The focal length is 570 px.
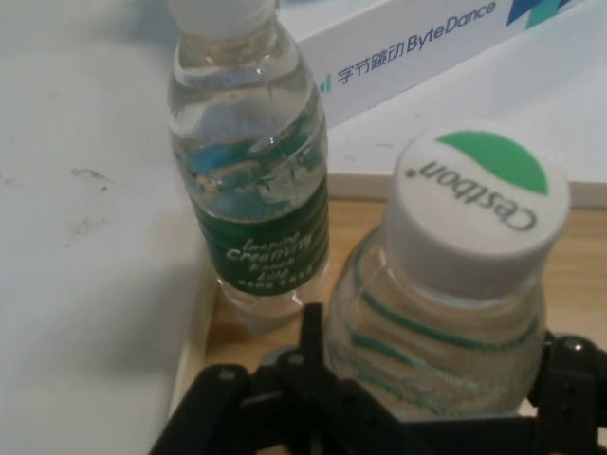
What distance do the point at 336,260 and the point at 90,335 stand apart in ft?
0.45

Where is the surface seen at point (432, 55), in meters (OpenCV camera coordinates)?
(0.087, -0.117, 0.392)

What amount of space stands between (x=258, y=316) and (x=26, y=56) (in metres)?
0.29

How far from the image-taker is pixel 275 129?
0.19 m

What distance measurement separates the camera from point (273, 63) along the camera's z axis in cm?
18.1

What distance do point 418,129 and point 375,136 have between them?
0.03 metres

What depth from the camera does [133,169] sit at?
0.37 m

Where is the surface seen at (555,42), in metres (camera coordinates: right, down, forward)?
(0.185, -0.136, 0.427)

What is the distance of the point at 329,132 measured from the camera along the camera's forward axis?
38.4 centimetres

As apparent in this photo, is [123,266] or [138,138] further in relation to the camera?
[138,138]

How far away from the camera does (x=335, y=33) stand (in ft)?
1.07

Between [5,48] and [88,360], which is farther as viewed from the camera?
[5,48]

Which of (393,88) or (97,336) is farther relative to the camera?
(393,88)

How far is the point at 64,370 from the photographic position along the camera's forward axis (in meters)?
0.30

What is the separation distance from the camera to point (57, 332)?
307mm

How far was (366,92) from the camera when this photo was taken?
379mm

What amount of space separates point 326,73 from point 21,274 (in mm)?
211
